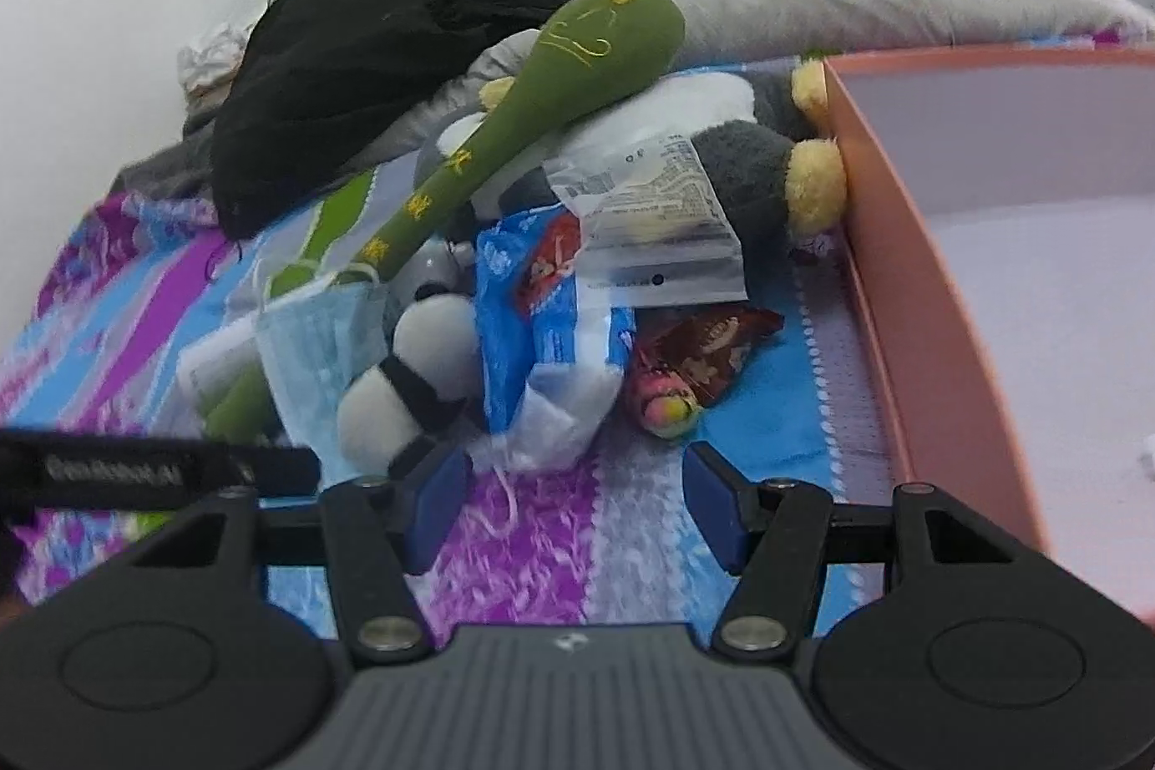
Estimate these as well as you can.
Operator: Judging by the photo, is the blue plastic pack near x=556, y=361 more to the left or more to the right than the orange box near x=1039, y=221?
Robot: left
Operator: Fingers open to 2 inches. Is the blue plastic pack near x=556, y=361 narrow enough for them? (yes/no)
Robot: no
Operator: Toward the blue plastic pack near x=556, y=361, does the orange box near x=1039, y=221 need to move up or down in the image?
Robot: down
